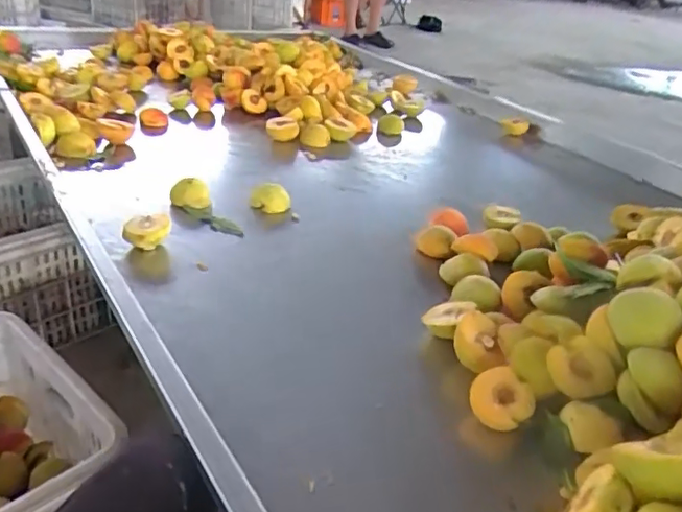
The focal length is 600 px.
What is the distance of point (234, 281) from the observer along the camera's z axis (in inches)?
29.68

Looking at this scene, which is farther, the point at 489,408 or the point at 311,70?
the point at 311,70

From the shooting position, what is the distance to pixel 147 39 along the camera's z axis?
5.356 feet

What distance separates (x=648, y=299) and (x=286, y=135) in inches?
33.04

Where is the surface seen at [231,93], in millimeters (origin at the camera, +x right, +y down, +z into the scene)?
(-258, -383, 1413)

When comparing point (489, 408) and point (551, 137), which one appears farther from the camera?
point (551, 137)

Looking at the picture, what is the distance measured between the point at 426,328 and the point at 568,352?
0.536ft

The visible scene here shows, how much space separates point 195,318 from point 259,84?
34.94 inches

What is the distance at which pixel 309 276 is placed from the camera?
0.750m

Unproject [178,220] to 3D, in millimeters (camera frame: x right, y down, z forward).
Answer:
(-243, -52, 893)

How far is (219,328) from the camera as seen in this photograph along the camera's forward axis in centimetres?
67.6

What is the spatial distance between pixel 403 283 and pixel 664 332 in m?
0.307

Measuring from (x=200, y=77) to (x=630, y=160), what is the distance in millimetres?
1075

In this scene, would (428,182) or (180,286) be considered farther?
(428,182)

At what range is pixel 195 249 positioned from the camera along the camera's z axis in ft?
2.716

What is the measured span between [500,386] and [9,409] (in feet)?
2.249

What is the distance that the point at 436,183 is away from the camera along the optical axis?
3.816 ft

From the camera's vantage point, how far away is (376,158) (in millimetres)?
1212

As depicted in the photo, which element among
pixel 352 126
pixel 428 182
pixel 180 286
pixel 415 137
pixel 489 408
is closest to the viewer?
pixel 489 408

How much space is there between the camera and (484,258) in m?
0.812

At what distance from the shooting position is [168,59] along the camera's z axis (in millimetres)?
1604

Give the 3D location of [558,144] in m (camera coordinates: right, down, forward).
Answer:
(0.528, -0.271, 1.460)

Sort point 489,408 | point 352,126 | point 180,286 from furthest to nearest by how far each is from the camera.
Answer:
point 352,126
point 180,286
point 489,408
